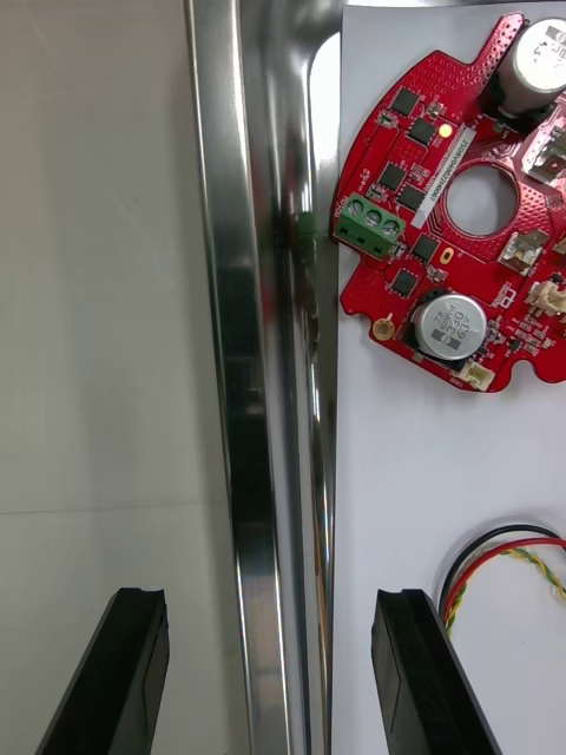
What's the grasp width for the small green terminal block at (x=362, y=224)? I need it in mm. 15
